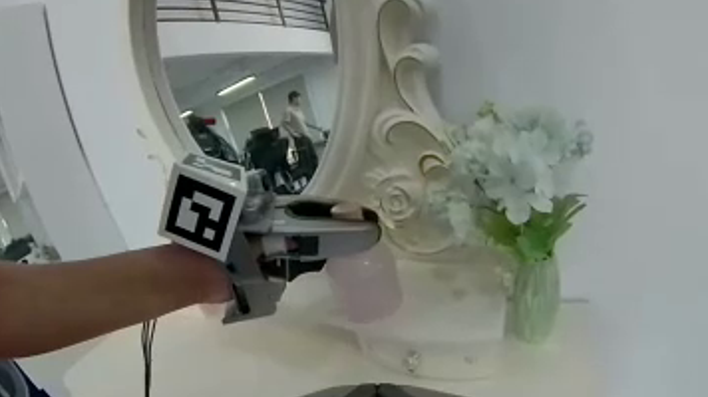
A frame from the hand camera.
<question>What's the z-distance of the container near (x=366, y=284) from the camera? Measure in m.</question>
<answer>Depth: 0.294 meters.</answer>
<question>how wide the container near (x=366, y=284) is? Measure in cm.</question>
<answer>6.8 centimeters wide.</answer>
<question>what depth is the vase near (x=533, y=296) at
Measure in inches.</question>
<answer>The depth is 12.2 inches.</answer>
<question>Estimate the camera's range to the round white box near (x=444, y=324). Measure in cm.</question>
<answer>Looks like 32.5 centimeters.</answer>
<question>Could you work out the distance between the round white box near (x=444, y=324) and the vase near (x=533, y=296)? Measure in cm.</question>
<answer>Around 10.5 centimeters, point to point.</answer>
